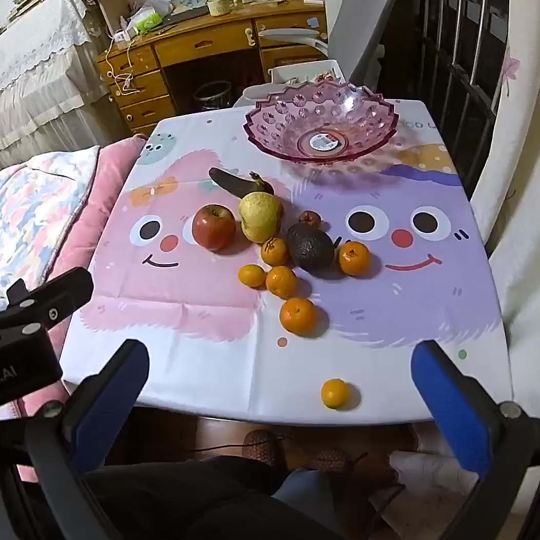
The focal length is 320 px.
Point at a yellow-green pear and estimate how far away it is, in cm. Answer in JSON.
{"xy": [260, 217], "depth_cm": 42.1}
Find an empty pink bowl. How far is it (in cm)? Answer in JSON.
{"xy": [320, 123], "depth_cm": 61.7}
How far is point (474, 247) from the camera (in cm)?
41.2
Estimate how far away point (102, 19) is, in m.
1.197
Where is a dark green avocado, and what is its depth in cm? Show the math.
Position in the image: (310, 247)
Opposite edges: (286, 237), (334, 260)
Span in the image = sqrt((334 - 286)^2 + (260 - 237)^2) = 53 px
Physical span: about 7.2 cm
Distance from the camera = focal length * physical span / span in the image = 320 * 7.2 / 53 = 43.5 cm
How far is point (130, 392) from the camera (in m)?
0.097
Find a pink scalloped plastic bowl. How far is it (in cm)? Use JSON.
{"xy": [264, 123], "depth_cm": 57.6}
